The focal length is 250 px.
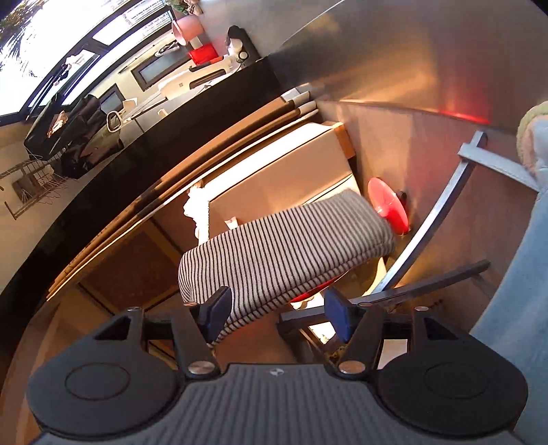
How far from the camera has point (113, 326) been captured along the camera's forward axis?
6.9 centimetres

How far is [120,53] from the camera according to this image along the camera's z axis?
7.737ft

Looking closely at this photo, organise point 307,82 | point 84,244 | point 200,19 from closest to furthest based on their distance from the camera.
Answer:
point 307,82
point 84,244
point 200,19

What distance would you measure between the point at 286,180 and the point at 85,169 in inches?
106.98

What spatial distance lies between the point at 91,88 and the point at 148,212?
3295mm

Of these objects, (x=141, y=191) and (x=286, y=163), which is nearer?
(x=286, y=163)

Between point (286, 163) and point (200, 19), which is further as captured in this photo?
point (200, 19)

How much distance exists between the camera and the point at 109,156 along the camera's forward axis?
241.5 cm

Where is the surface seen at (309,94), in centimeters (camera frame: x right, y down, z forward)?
(13.9, -58.5, 96.6)

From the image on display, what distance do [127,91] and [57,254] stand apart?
2723 millimetres

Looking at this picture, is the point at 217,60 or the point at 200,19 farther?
the point at 200,19

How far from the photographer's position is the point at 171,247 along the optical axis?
1891mm

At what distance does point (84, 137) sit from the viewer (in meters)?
2.107

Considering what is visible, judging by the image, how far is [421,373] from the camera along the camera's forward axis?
4.8 cm

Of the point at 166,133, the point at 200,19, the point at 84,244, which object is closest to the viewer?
the point at 166,133

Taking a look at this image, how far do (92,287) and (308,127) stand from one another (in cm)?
213.2

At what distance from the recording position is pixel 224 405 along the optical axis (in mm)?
44

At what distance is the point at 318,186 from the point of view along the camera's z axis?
3.220 ft

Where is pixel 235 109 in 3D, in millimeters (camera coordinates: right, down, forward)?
(-223, -669, 1257)

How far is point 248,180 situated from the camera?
3.010 feet

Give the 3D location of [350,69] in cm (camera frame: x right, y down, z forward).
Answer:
(20.7, -45.6, 58.8)

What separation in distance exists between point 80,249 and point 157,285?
813 millimetres

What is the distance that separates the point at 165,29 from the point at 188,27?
2.669 ft
